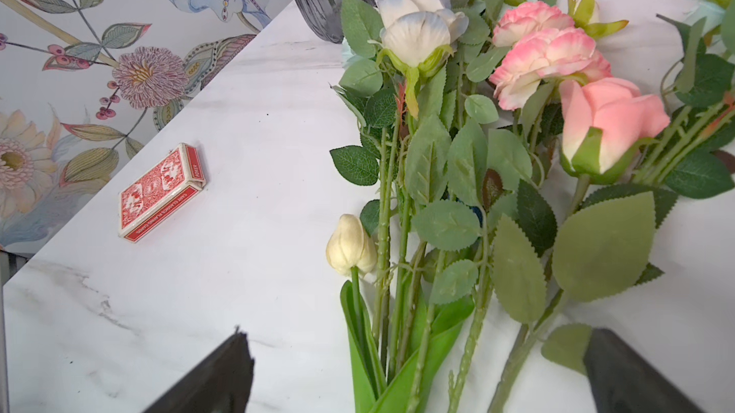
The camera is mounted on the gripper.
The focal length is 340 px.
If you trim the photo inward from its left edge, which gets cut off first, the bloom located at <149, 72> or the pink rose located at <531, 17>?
the bloom
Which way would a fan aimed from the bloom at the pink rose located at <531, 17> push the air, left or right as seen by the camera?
right
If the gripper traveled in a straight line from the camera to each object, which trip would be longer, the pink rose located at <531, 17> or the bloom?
the bloom
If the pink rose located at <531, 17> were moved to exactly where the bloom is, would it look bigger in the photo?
no
